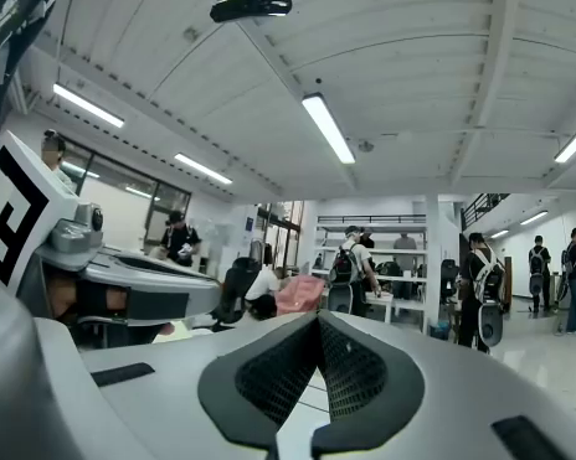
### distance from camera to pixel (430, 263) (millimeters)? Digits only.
2452

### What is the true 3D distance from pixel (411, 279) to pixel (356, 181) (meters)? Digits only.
2.180

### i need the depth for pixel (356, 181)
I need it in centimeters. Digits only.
354.8

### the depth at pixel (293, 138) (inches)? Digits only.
100.1

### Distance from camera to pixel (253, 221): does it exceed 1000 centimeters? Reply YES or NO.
NO

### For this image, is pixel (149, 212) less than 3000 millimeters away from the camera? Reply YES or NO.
NO

